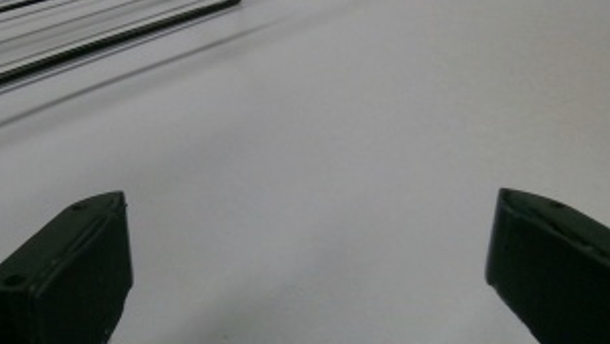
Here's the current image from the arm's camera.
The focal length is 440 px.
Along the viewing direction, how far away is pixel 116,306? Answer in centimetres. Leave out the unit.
8.2
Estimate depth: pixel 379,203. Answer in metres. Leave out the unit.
0.176
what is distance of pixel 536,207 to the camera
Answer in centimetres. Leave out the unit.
8.7
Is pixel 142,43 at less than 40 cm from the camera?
Yes
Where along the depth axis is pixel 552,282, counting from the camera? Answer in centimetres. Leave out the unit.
8.1
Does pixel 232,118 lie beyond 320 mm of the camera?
No
